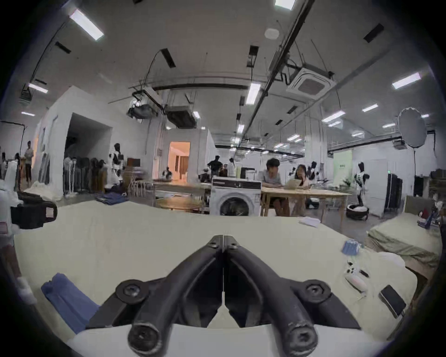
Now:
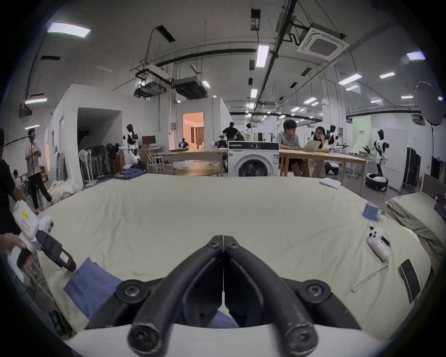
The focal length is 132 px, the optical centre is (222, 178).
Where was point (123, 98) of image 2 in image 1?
[116, 115]
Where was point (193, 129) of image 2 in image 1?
[178, 158]
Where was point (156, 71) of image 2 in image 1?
[152, 94]
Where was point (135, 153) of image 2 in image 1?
[118, 174]
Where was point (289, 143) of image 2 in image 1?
[271, 180]
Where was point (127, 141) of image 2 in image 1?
[112, 160]
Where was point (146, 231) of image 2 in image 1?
[130, 267]
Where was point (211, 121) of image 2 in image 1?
[197, 152]
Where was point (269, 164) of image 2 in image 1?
[251, 203]
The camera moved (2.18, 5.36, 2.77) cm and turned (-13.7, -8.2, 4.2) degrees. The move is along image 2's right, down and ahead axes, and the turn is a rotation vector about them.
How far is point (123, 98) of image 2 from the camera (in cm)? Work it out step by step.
In image 1: (116, 115)
Lens distortion: too large to triangulate
Depth by eye: about 350.5 cm
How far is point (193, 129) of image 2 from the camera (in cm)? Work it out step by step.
In image 1: (178, 158)
Lens distortion: small
Corrected for the turn = (178, 158) rotated by (13.7, 8.2, -4.2) degrees = (194, 128)
Disparity in x = 194 - 193 = 1 px, too small to triangulate
Depth by eye: about 654.7 cm
